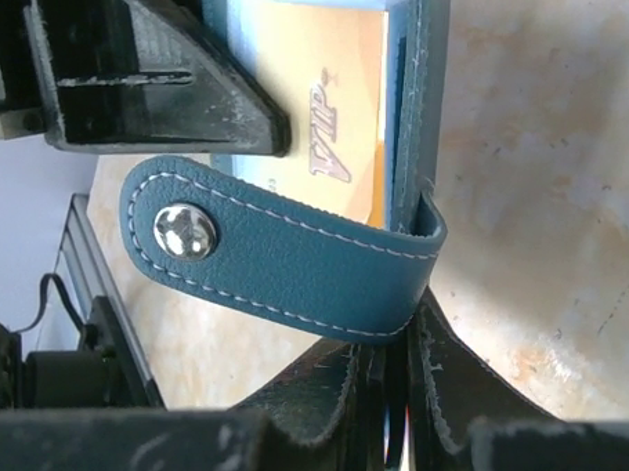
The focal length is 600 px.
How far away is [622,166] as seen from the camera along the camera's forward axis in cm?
16.3

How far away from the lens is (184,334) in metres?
0.433

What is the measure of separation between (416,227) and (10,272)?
0.761 metres

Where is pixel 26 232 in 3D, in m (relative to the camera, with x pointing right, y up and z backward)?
(-0.333, 0.004, -0.765)

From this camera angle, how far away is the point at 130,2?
0.613 ft

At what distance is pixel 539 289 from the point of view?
0.185 metres

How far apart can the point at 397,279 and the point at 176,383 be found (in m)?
0.368

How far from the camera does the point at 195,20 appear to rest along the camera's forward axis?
7.63 inches

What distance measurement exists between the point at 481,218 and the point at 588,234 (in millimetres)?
45

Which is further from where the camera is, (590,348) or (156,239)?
(590,348)

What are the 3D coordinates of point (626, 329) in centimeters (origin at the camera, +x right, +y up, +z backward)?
(8.8, -2.7, -15.8)

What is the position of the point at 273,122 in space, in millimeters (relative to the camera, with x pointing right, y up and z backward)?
(-12, 33, -179)

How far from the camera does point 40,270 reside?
0.795 meters

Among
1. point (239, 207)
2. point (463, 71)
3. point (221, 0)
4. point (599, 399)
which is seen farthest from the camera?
point (463, 71)

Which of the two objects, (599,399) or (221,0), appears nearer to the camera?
(599,399)

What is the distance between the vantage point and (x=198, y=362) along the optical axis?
1.343ft

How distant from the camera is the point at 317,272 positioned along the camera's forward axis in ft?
0.316

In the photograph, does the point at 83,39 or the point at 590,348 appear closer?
the point at 590,348

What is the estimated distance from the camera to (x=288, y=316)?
9.9 cm

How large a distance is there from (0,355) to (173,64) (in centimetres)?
35.5

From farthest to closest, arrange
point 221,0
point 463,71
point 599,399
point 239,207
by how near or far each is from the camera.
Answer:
point 463,71, point 221,0, point 599,399, point 239,207

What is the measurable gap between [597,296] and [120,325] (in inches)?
18.21

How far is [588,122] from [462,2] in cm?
8.3
